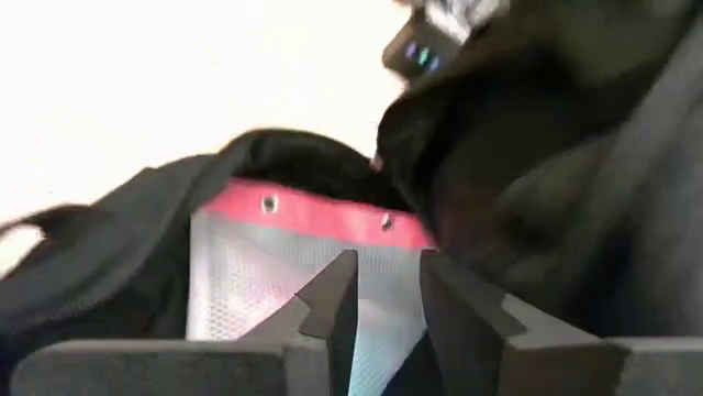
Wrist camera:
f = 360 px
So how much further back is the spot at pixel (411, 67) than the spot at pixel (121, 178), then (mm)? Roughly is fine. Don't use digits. Two hundred eighty-one millimetres.
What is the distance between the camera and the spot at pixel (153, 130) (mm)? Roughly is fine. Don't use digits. Two hundred eighty-six millimetres.
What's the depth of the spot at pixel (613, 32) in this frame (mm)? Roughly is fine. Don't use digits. One hundred nine millimetres.
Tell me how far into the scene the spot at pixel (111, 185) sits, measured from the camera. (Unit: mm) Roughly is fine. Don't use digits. Two hundred fifty-two millimetres.
